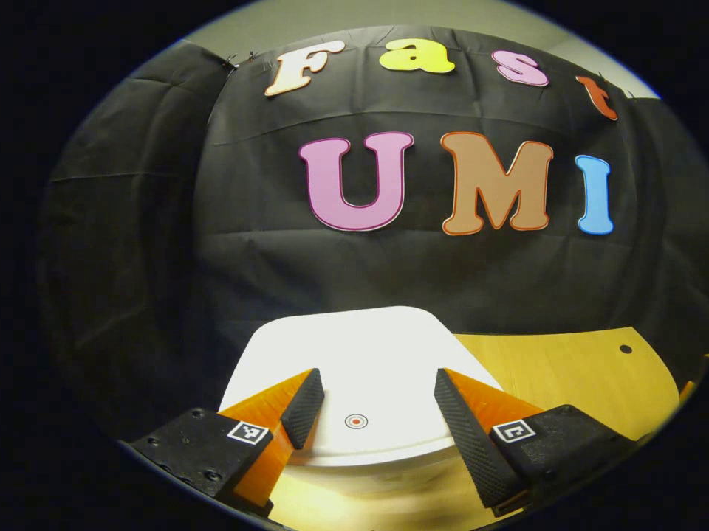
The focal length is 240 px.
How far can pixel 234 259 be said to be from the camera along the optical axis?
72.1 centimetres

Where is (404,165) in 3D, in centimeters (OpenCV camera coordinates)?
(12.2, -29.3, 54.1)

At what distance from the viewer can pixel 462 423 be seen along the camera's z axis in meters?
0.079

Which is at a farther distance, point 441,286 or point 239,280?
point 239,280

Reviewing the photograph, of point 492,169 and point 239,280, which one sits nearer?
point 492,169

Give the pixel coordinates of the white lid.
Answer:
(365,354)

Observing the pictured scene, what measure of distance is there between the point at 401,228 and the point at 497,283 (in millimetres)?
327

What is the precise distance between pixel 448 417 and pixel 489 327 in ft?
2.116

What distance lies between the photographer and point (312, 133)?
57.2 centimetres

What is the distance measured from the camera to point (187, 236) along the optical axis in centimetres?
62.0

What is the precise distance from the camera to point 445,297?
629mm

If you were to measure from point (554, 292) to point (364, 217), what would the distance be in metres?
0.625

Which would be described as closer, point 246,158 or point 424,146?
point 424,146

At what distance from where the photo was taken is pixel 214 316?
764mm

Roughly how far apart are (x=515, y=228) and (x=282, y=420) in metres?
0.652

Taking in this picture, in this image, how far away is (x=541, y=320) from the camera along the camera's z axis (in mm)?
548

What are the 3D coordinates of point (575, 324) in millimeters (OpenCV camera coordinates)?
(743, 232, 499)

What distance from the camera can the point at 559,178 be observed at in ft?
1.334
